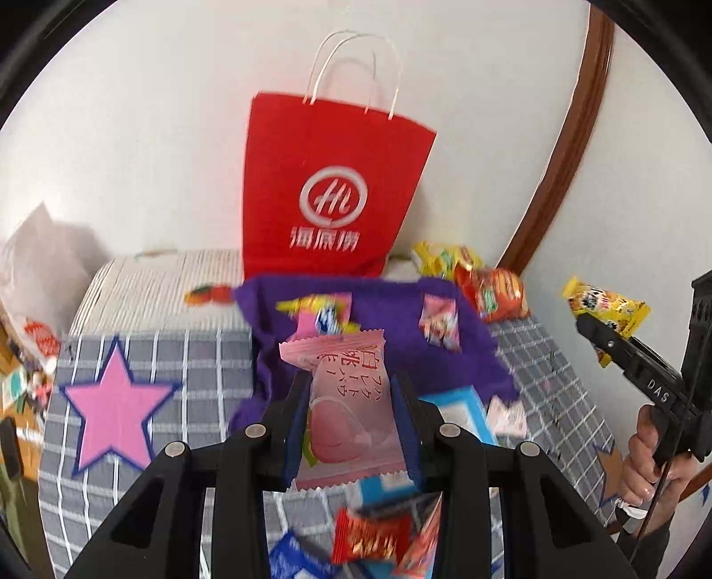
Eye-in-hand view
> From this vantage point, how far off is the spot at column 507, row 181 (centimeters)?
51.3
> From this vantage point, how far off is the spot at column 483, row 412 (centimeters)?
25.5
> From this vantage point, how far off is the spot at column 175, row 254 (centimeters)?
40.2
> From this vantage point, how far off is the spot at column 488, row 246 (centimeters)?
65.5
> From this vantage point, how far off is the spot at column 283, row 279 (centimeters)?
36.9
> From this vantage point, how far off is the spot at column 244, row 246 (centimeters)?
34.5
